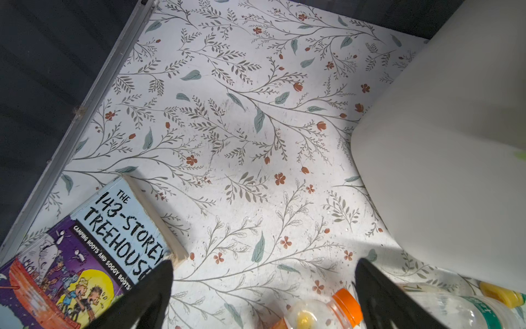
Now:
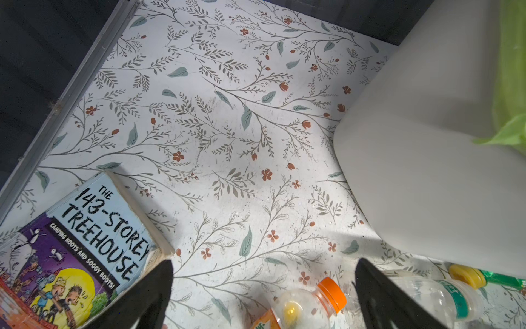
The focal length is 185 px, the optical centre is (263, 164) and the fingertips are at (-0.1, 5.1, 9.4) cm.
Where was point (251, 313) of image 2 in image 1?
[264, 321]
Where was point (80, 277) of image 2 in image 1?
[100, 279]
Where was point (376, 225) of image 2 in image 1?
[396, 234]
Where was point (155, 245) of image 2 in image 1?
[169, 250]
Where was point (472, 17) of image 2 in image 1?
out of view
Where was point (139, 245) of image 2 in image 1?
[154, 249]
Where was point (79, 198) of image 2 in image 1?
[99, 202]
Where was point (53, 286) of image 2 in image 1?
[76, 286]
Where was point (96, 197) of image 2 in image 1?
[114, 201]
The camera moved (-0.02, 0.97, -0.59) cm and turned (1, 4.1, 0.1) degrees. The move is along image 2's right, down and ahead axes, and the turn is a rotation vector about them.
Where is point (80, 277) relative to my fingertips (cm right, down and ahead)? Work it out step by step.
In image 1: (100, 279)
Lens distortion: small, but non-square pixels can throw off triangulation
Depth by eye ≈ 18.5 cm
Right of the camera ≈ -18.3 cm
Down from the camera ≈ 10.6 cm
Offset = (right, down, depth) - fingertips = (-18.3, 10.6, 18.5) - (-0.1, 5.1, 9.4) = (-18.2, 5.5, 9.1) cm
Would closing now pinch that exact spot? no
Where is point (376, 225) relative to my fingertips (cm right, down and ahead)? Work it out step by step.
In image 1: (396, 234)
Lens distortion: small, but non-square pixels can throw off triangulation
Depth by eye ≈ 24.3 cm
Right of the camera ≈ 14.9 cm
Down from the camera ≈ 7.5 cm
Offset = (right, down, depth) - fingertips = (14.9, 7.5, 24.3) - (-0.1, 5.1, 9.4) = (15.0, 2.4, 14.9) cm
Would closing now pinch that exact spot? no
